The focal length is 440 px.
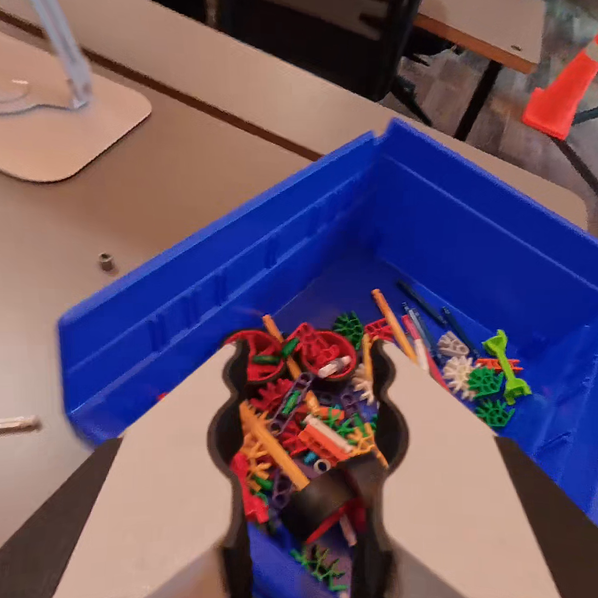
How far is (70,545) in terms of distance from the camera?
0.063 m

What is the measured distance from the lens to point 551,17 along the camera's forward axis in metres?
4.726

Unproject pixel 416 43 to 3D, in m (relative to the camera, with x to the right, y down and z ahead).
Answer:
(0.490, -0.996, 2.067)

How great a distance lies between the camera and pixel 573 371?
0.916 feet

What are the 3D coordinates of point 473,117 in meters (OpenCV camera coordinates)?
(0.700, -0.677, 1.930)

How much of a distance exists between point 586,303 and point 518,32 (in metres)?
1.614

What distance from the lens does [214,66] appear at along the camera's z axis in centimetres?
56.7

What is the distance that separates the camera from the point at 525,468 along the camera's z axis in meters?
0.079

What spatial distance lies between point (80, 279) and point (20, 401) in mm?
99

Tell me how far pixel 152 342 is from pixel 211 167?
256mm

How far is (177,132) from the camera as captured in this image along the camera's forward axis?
0.464 m

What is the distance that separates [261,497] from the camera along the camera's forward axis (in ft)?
0.746

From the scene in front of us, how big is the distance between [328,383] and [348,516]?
3.31 inches

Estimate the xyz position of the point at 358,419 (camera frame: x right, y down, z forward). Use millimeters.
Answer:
(38, 80, 269)

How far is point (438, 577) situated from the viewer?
0.057m

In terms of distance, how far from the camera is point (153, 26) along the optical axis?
1.956ft
